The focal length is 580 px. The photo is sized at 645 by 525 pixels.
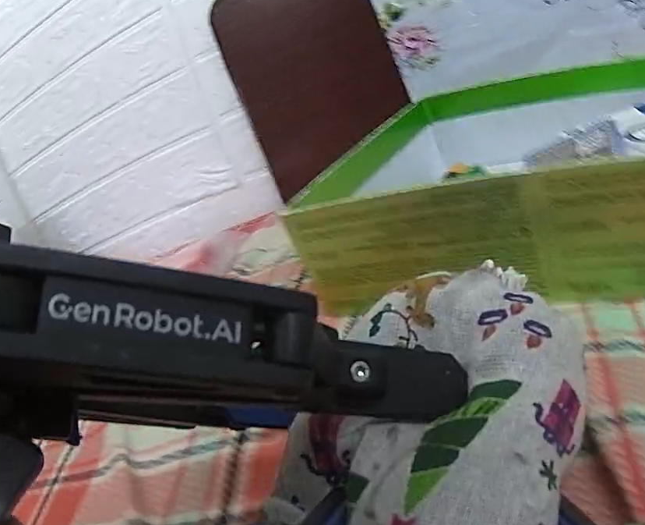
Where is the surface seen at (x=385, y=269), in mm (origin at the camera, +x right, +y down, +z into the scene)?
(31, 3, 283)

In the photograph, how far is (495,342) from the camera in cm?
11.9

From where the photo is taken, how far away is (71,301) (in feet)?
0.234

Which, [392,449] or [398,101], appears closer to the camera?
[392,449]

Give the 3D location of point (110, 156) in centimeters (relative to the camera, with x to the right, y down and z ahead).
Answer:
(-25.9, -13.3, 66.3)

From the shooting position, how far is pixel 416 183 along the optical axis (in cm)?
39.7

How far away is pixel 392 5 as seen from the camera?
0.507 metres

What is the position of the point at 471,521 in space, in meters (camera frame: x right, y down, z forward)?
(0.026, 0.046, 0.093)

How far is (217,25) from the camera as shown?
1.856ft

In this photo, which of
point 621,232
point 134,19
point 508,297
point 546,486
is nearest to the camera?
point 546,486

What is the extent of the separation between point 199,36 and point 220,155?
136mm

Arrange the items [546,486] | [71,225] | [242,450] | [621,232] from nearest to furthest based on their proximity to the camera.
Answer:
[546,486] < [621,232] < [242,450] < [71,225]

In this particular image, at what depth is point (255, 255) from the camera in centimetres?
48.1

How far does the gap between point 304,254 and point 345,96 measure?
0.302m

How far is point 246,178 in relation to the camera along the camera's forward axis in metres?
0.638

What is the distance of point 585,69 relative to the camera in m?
0.367

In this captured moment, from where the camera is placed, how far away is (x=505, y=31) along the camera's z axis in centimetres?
49.4

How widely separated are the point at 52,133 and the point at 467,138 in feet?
1.680

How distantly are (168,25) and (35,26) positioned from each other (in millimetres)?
194

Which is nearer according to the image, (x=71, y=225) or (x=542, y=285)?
(x=542, y=285)

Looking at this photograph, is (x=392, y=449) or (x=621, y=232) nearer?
(x=392, y=449)

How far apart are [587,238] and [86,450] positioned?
29.0cm

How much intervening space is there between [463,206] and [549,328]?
0.423 ft
